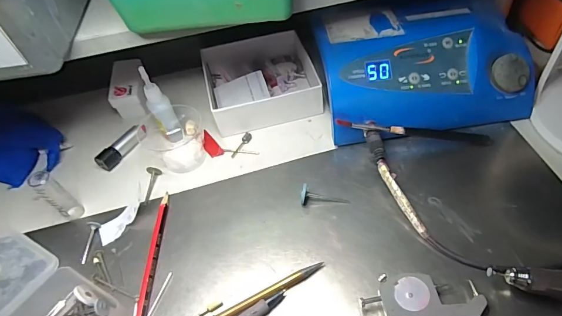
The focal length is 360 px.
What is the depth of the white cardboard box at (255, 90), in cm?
44.7
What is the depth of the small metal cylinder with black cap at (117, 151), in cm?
41.1
